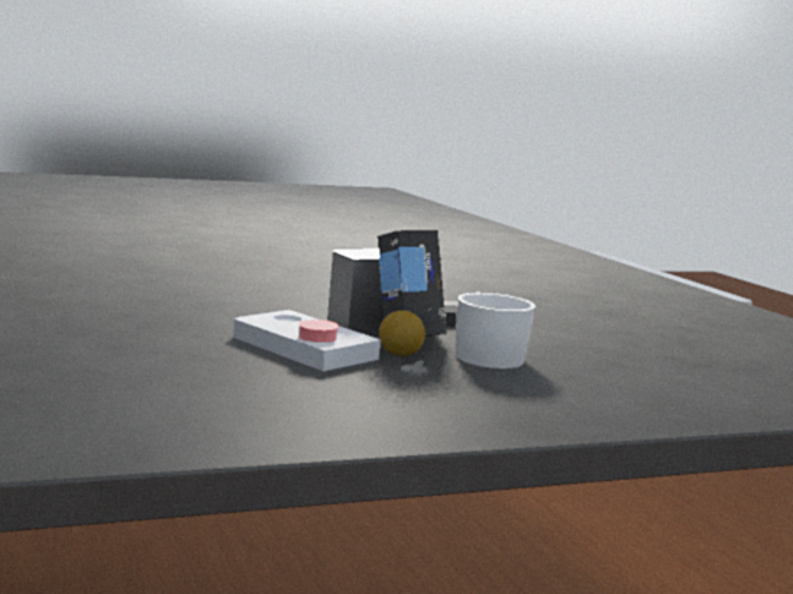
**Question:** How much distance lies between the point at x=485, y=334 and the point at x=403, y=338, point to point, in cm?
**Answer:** Approx. 7.0 centimeters.

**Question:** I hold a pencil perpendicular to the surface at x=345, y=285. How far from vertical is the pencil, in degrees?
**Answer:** Approx. 89°.

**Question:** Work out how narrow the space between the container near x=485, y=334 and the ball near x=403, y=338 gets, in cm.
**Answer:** Approx. 3.0 centimeters.

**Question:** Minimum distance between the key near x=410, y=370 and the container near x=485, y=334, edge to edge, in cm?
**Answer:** Approx. 4.0 centimeters.

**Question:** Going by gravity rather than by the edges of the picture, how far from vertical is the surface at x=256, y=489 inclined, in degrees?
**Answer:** Approx. 0°.

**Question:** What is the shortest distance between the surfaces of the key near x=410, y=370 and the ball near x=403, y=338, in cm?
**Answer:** Approx. 1.1 centimeters.

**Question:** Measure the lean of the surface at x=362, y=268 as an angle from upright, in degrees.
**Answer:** Approx. 0°.

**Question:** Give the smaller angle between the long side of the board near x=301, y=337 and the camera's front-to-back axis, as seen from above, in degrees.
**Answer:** Approx. 50°.

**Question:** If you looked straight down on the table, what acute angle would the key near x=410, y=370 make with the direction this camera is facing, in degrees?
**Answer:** Approx. 7°.

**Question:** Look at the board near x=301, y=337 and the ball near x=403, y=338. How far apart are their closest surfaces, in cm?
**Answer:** Approx. 0.6 centimeters.

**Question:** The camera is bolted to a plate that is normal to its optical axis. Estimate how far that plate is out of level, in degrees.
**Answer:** Approx. 78°.

